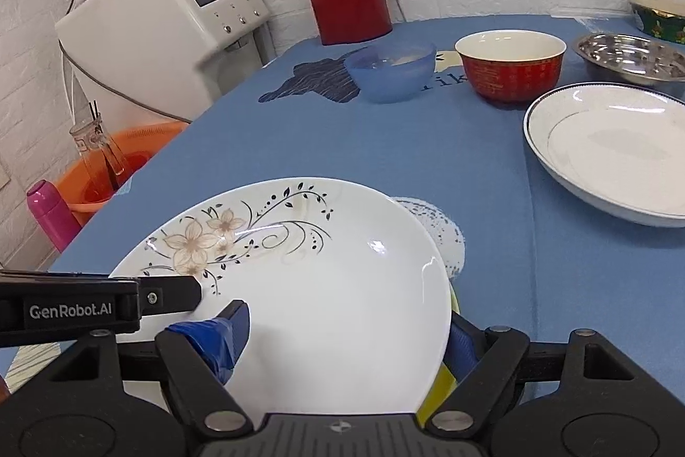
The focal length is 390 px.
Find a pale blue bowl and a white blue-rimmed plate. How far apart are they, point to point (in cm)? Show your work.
Pale blue bowl: at (387, 72), depth: about 35.9 cm
White blue-rimmed plate: at (638, 154), depth: about 22.4 cm
Gap in the image plane: about 19.9 cm
Depth gap = 35.9 - 22.4 = 13.5 cm
Straight-line distance = sqrt(gap in the image plane^2 + depth gap^2) = sqrt(19.9^2 + 13.5^2) = 24.0 cm
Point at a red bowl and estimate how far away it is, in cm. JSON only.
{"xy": [508, 65], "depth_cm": 28.1}
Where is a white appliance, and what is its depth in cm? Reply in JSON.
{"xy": [167, 35], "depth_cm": 60.7}
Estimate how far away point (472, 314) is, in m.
0.178
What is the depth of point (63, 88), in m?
0.784
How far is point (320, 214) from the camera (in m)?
0.181
